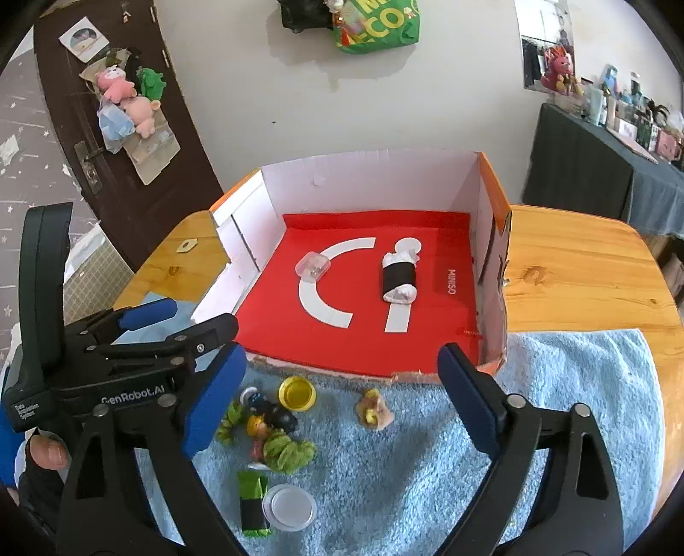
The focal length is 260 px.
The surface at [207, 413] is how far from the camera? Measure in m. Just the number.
0.070
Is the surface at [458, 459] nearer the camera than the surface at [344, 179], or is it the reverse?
surface at [458, 459]
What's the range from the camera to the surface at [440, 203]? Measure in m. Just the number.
0.290
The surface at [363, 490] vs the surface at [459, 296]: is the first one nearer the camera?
yep
